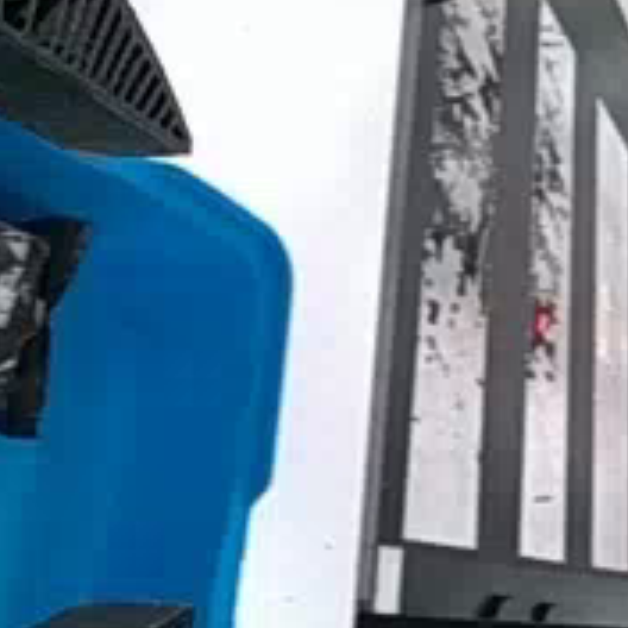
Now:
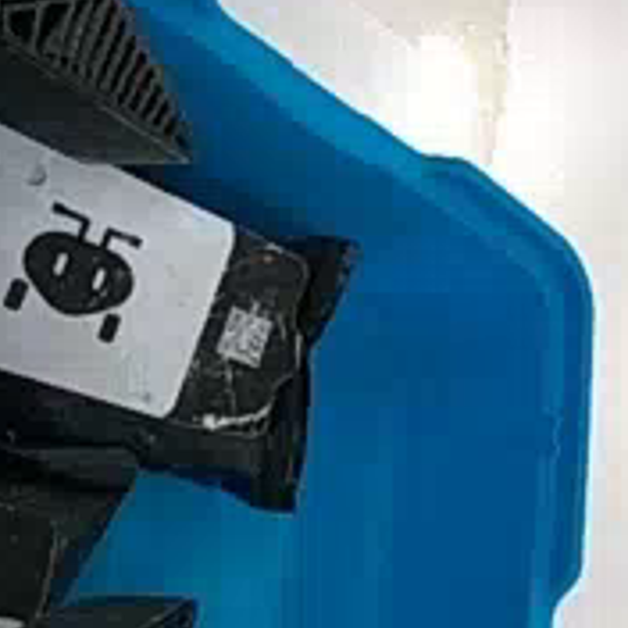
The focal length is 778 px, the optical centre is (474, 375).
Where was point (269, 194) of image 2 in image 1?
[12, 183]
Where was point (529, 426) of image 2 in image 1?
[235, 373]
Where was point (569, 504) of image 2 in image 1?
[263, 432]
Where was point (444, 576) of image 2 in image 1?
[164, 486]
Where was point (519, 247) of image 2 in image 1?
[230, 234]
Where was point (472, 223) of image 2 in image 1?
[189, 215]
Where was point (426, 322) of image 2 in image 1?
[155, 285]
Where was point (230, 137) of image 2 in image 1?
out of view
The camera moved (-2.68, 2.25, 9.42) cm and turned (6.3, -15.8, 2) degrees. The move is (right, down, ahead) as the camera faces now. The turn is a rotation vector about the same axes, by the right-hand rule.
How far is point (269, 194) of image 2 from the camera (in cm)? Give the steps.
In image 1: (12, 183)
Lens distortion: small
Without the rotation = (12, 183) rotated by (-6.3, 15.8, -2) degrees = (269, 299)
Shift in y = 299 - 194 = 105 px
Pixels from centre = 299 - 375 = -76 px
Depth = (focal length * move down - pixels from centre * move ahead) / shift = (778 * 2.25 - (-76) * 9.42) / 105 = (1750.5 - (-715.92)) / 105 = 2466.42 / 105 = 23.5 cm
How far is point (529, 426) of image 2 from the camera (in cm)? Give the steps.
In image 1: (235, 373)
Lens distortion: small
Without the rotation = (235, 373) rotated by (-6.3, 15.8, -2) degrees = (458, 462)
Shift in x = 458 - 529 = -71 px
Pixels from centre = 458 - 474 = -16 px
Depth = (focal length * move right - pixels from centre * move ahead) / shift = (778 * (-2.68) - (-16) * 9.42) / (-71) = (-2085.04 - (-150.72)) / (-71) = -1934.32 / (-71) = 27.2 cm
